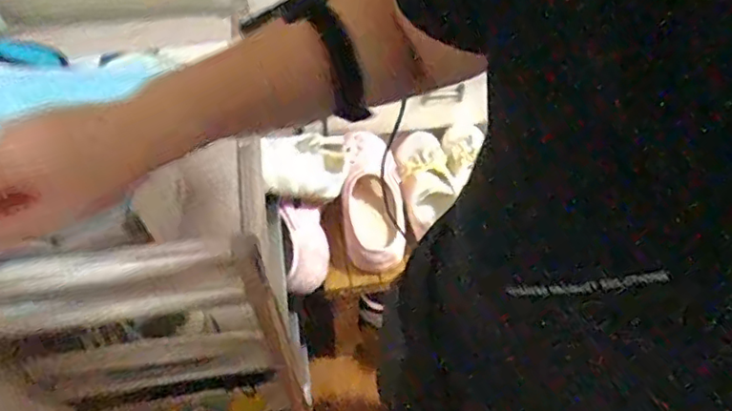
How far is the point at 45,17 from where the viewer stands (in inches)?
32.00

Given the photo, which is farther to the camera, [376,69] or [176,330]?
[176,330]

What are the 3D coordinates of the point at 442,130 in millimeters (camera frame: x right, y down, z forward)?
(144, -142, 1123)

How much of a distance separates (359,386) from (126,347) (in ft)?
2.174

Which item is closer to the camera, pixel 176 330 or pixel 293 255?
pixel 176 330

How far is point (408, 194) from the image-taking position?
1011 millimetres

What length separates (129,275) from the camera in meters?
0.563

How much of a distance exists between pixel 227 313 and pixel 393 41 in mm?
447

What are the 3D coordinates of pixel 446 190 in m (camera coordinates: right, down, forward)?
(0.138, -0.026, 1.023)

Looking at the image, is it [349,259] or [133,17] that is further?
[349,259]

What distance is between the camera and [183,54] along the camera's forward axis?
0.751 meters

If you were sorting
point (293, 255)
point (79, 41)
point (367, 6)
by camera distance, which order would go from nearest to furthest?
point (367, 6), point (79, 41), point (293, 255)

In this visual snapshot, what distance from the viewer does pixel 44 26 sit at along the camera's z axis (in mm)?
828

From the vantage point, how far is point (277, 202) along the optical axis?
91.3 cm

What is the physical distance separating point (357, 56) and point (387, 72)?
1.02 inches

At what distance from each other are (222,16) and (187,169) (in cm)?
25.9

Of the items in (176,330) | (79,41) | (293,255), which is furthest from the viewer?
(293,255)

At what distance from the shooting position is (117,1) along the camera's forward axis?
0.774m

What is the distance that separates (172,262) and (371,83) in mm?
258

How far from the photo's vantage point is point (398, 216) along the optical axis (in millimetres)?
1007

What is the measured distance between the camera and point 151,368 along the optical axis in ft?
2.532

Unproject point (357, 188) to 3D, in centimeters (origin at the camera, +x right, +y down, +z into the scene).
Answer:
(-1.4, -2.9, 100.6)

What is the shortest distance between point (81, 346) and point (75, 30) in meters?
0.442
